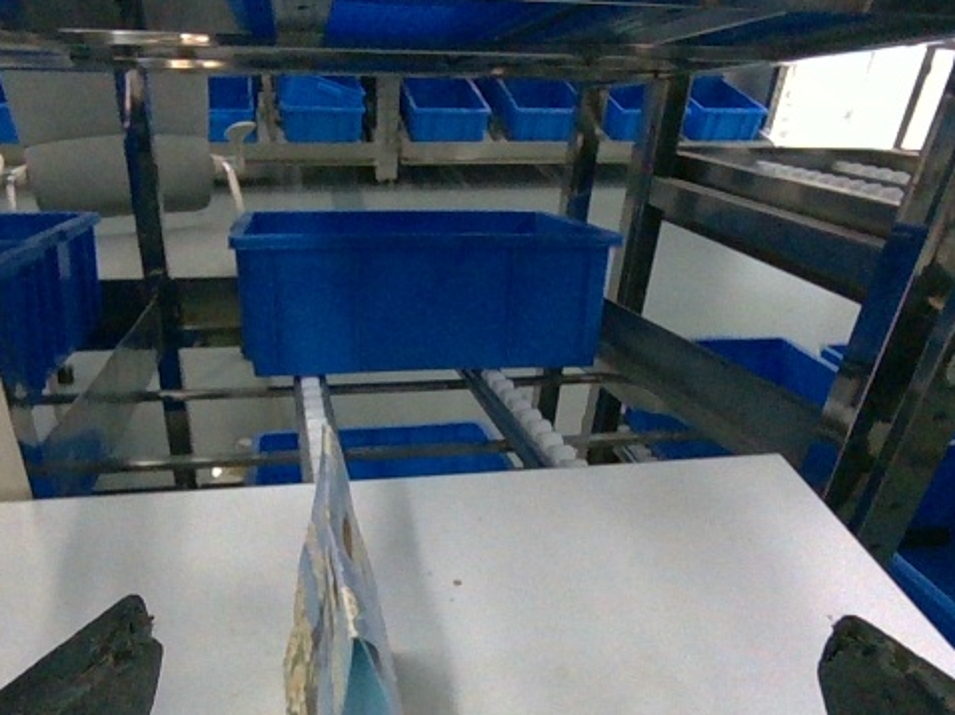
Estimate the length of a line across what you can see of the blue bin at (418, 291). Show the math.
Actual size ≈ 44.1 cm
Edge pixels: (241, 294), (602, 289)
Size in the image = √((602 - 241)² + (294 - 289)²) = 361 px
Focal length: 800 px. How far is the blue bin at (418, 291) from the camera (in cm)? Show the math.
Depth = focal length · actual size / size in the image = 800 · 44.1 / 361 = 97.7 cm
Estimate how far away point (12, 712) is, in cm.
7.6
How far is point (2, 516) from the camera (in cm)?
52.6
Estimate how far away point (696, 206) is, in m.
1.078
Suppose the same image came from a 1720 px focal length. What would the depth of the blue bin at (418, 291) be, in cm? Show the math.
Depth = focal length · actual size / size in the image = 1720 · 44.1 / 361 = 210.1 cm
